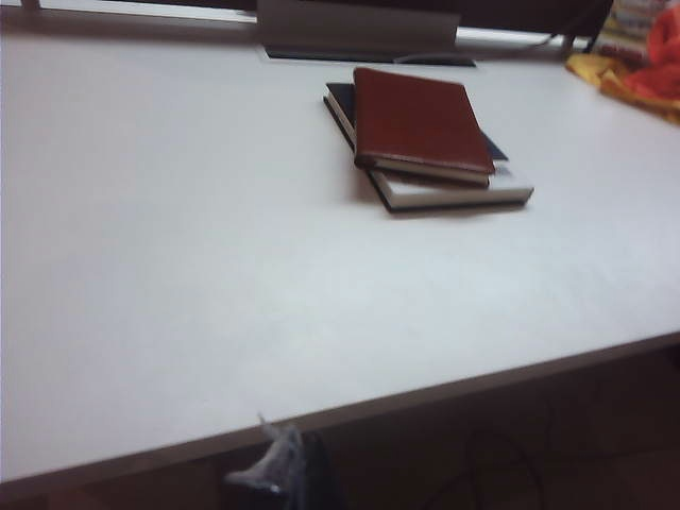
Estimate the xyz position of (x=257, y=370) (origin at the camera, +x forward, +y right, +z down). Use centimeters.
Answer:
(33.4, -6.3, 7.9)

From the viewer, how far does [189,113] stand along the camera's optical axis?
563 mm

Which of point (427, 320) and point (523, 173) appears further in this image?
point (523, 173)

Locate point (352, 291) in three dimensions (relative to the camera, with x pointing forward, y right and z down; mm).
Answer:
(405, 3, 30)

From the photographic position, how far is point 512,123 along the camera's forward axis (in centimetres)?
70.9

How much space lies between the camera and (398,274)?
43.1cm

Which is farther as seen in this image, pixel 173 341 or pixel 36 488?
pixel 173 341

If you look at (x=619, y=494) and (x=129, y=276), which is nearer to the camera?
(x=129, y=276)

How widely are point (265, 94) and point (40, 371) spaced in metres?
0.444

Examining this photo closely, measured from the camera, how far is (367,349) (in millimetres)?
364

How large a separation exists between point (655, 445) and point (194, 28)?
1.441 m

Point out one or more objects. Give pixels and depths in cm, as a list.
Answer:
- red book (419, 122): 55.3 cm
- black book (452, 190): 50.5 cm

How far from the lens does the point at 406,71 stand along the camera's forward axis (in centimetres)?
78.2

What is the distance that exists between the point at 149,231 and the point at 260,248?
0.095m

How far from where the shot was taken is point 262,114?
595 millimetres

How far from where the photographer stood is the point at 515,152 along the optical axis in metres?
0.645

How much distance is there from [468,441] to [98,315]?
1.041 metres

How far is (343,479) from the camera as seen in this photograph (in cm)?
105.0
